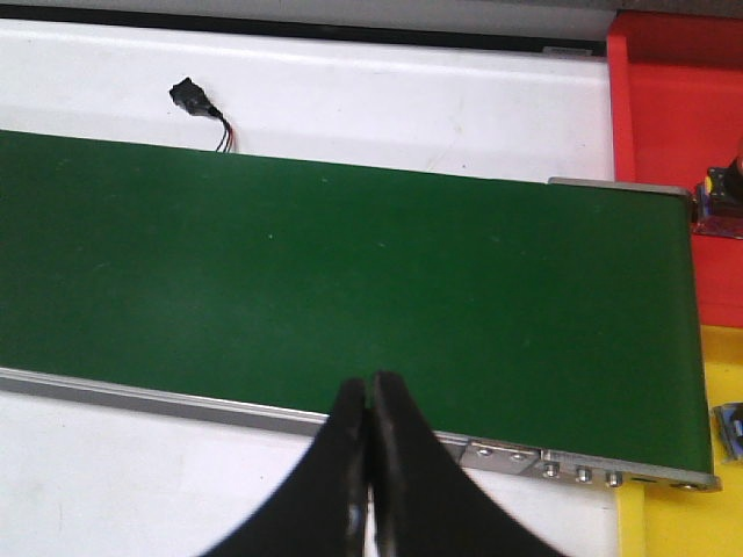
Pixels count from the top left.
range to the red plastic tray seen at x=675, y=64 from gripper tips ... 44.9 cm.
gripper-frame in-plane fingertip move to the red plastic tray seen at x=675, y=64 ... 23.3 cm right / 6.0 cm up.
